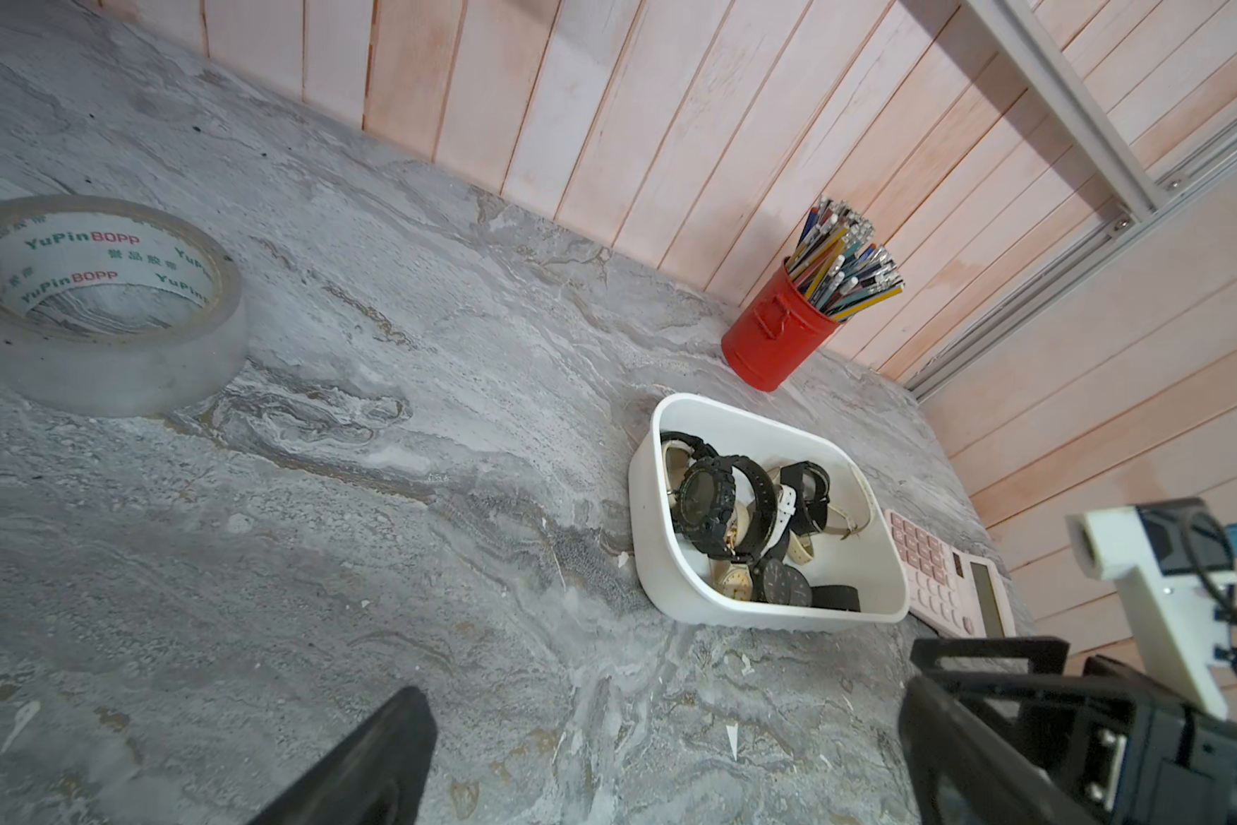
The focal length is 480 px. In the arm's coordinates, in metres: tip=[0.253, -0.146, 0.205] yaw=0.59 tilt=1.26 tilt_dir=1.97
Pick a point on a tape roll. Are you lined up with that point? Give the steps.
Tape roll: pixel (148, 310)
Spot straight below the gripper: (452, 811)
Error right in the image ≈ -0.225 m
Error up in the image ≈ 0.201 m
Image right, in the arm's axes = (cos(yaw), sin(yaw)) = (cos(0.59), sin(0.59)) = (0.831, 0.556)
Image up, in the arm's axes = (-sin(yaw), cos(yaw)) = (-0.556, 0.831)
Move = error right × image right + error up × image up = -0.225 × (0.831, 0.556) + 0.201 × (-0.556, 0.831) = (-0.299, 0.042) m
New position = tip + move = (0.253, -0.146) + (-0.299, 0.042) = (-0.046, -0.104) m
Length of the move = √((-0.299)² + 0.042²) = 0.302 m
Lined up (within 0.02 m)? 0.302 ≥ 0.02, so no
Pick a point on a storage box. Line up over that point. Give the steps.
Storage box: pixel (858, 560)
Spot straight below the gripper: (452, 811)
Error right in the image ≈ 0.295 m
Error up in the image ≈ 0.182 m
Image right, in the arm's axes = (cos(yaw), sin(yaw)) = (cos(0.59), sin(0.59)) = (0.831, 0.556)
Image up, in the arm's axes = (-sin(yaw), cos(yaw)) = (-0.556, 0.831)
Move = error right × image right + error up × image up = 0.295 × (0.831, 0.556) + 0.182 × (-0.556, 0.831) = (0.144, 0.315) m
New position = tip + move = (0.253, -0.146) + (0.144, 0.315) = (0.397, 0.169) m
Length of the move = √(0.144² + 0.315²) = 0.346 m
Lined up before moving (within 0.02 m)? 0.346 ≥ 0.02, so no
